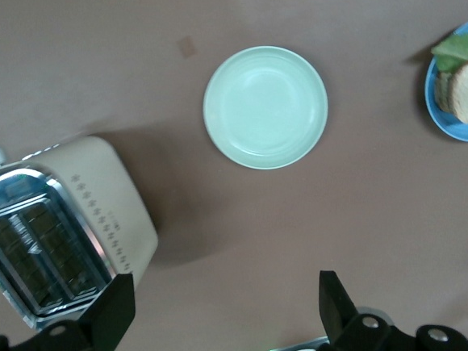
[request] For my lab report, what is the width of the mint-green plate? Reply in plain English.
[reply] roughly 20.1 centimeters
